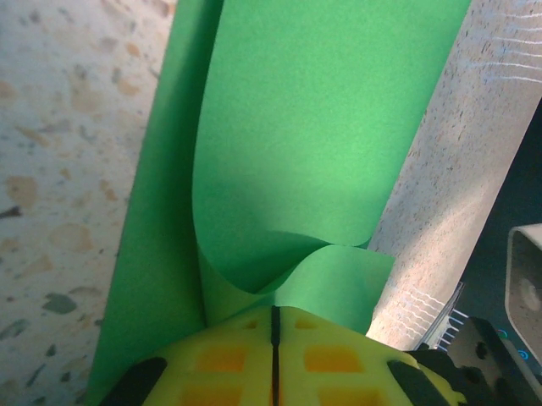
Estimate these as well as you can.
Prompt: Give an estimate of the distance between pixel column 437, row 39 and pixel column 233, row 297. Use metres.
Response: 0.102 metres

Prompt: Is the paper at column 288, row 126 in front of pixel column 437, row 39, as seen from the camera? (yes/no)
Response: Yes

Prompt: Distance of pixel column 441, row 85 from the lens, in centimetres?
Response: 13.4 centimetres

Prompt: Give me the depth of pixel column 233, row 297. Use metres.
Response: 0.078 metres

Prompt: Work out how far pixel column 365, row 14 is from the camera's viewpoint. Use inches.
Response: 2.9 inches

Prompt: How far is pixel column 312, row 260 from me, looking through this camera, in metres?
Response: 0.099 metres

